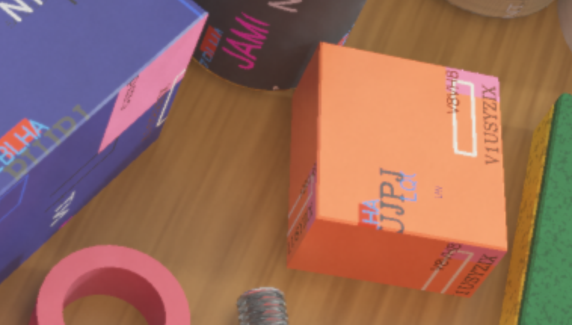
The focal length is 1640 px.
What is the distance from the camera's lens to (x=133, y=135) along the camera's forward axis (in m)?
0.53

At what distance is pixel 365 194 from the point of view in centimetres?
53.4

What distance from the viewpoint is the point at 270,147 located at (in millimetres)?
577

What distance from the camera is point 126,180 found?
0.55 metres

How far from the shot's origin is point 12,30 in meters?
0.48

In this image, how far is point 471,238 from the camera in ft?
1.76
